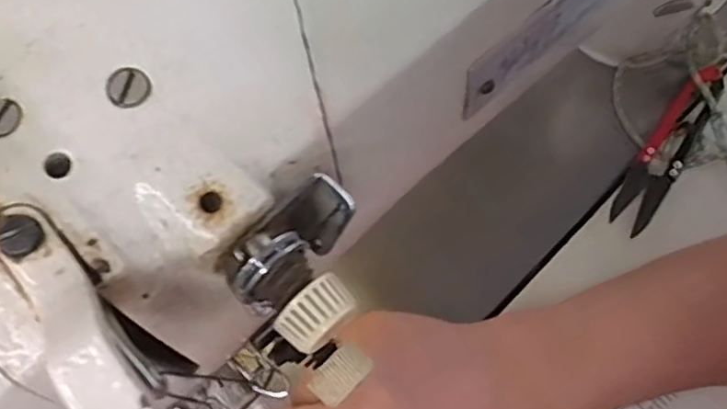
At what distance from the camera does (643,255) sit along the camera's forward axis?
350mm

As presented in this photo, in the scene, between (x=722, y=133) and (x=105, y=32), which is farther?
(x=722, y=133)

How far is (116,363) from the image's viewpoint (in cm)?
9.4

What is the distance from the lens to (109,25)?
0.439 ft

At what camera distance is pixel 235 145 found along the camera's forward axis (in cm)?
12.9

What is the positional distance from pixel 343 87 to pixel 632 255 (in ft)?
0.862

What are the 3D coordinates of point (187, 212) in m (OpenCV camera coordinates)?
(-0.032, 0.002, 0.124)

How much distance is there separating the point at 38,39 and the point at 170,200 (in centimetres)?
4.3

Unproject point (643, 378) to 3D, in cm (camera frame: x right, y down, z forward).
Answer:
(12.1, 7.5, 29.1)

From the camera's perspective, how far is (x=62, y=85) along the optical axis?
129mm

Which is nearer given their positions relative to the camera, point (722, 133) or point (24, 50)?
point (24, 50)

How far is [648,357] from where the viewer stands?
29.2cm

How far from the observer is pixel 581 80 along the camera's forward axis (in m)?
0.448

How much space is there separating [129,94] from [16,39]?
0.085 ft

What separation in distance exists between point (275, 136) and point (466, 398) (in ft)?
0.605

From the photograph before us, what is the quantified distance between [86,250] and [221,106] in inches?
1.41

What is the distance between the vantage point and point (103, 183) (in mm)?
125

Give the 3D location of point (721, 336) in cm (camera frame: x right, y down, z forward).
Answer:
(15.5, 5.8, 29.3)

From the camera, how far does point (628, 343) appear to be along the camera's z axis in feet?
0.959

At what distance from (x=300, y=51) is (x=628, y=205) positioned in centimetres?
27.4

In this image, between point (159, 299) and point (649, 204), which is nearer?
point (159, 299)
